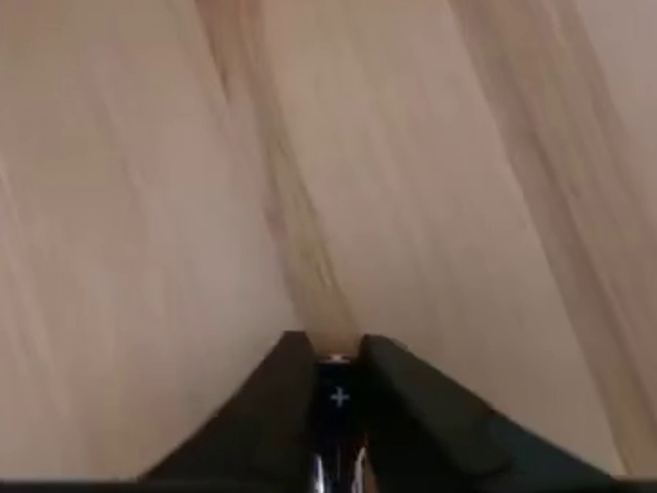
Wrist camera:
What depth does the camera see the held battery at (338, 403) at? [meters] -> 0.096
Estimate depth: the spot at (486, 421). [meters] -> 0.070
I want to know how far the spot at (314, 325) is from the camera. [meters] -> 0.091
I want to know how far the spot at (486, 421) is from the held battery at (338, 403). [meters] -> 0.031
How far does the camera sit from the spot at (268, 345)? [meters] -> 0.091
Can you estimate how far the spot at (244, 246) is from the spot at (208, 89)? [meters] -> 0.027
